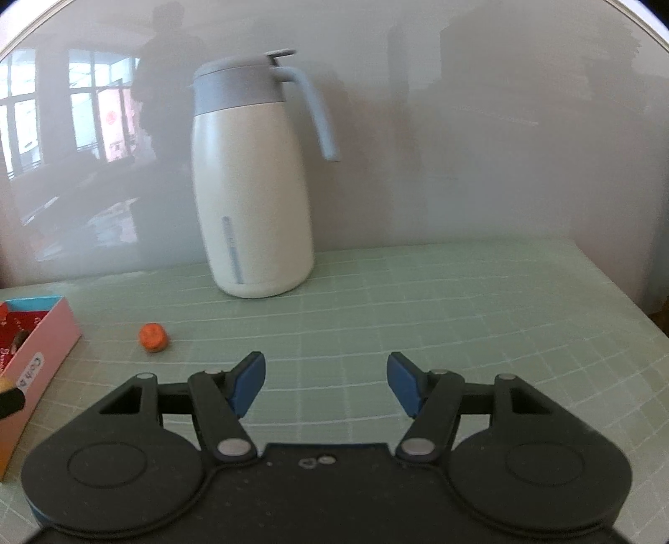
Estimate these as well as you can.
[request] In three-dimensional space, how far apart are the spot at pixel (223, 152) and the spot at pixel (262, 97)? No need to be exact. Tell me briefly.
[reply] About 7 centimeters apart.
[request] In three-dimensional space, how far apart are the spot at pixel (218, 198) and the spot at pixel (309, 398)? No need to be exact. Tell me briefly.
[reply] About 21 centimeters apart.
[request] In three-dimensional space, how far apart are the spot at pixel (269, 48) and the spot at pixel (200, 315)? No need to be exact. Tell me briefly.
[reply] About 35 centimeters apart.
